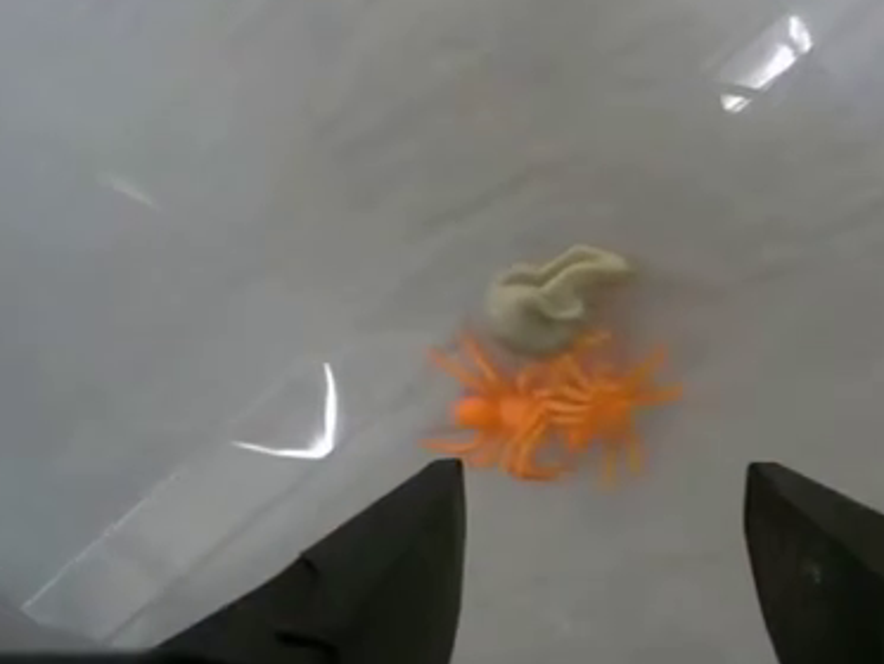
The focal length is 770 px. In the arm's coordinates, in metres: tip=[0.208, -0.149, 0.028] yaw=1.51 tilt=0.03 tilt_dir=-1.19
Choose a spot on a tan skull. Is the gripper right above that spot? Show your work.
Tan skull: pixel (551, 302)
Where the gripper would land: (597, 390)
Gap right in the image: about -0.009 m
Gap up in the image: about 0.017 m
Image right, in the arm's axes = (cos(yaw), sin(yaw)) = (cos(1.51), sin(1.51)) = (0.061, 0.998)
Image up, in the arm's axes = (-sin(yaw), cos(yaw)) = (-0.998, 0.061)
Move = gap right * image right + gap up * image up = -0.009 * (0.061, 0.998) + 0.017 * (-0.998, 0.061) = (-0.018, -0.008) m
Target = tip + move = (0.208, -0.149) + (-0.018, -0.008) = (0.190, -0.157) m
Distance to move = sqrt((-0.018)^2 + (-0.008)^2) = 0.01970 m
Lined up (within 0.02 m)? 0.01970 < 0.02, so yes
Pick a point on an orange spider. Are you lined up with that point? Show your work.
Orange spider: pixel (543, 409)
Where the gripper would land: (597, 390)
Gap right in the image: about -0.011 m
Gap up in the image: about -0.004 m
Image right, in the arm's axes = (cos(yaw), sin(yaw)) = (cos(1.51), sin(1.51)) = (0.061, 0.998)
Image up, in the arm's axes = (-sin(yaw), cos(yaw)) = (-0.998, 0.061)
Move = gap right * image right + gap up * image up = -0.011 * (0.061, 0.998) + (-0.004) * (-0.998, 0.061) = (0.003, -0.011) m
Target = tip + move = (0.208, -0.149) + (0.003, -0.011) = (0.211, -0.160) m
Distance to move = sqrt(0.003^2 + (-0.011)^2) = 0.011 m
Lined up (within 0.02 m)? 0.011 < 0.02, so yes
